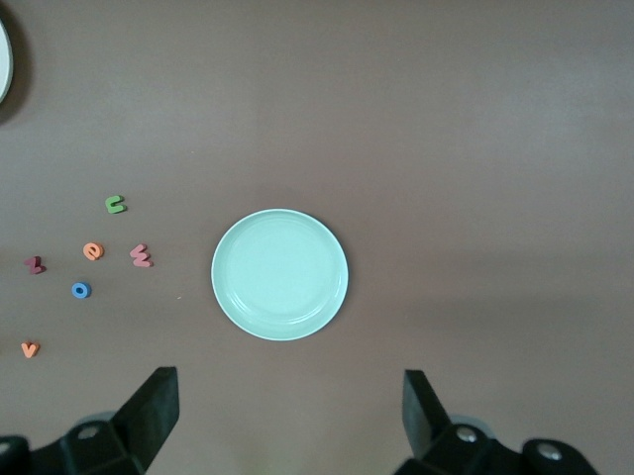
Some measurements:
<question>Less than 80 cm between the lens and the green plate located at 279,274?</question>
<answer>yes</answer>
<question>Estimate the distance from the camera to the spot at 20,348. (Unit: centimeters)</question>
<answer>about 62.2 cm</answer>
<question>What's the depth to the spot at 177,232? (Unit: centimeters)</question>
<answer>about 57.6 cm</answer>
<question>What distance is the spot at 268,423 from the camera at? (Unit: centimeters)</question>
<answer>about 63.0 cm</answer>
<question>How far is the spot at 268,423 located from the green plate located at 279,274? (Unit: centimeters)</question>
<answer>about 25.7 cm</answer>
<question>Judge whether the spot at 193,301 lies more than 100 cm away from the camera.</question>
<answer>no</answer>
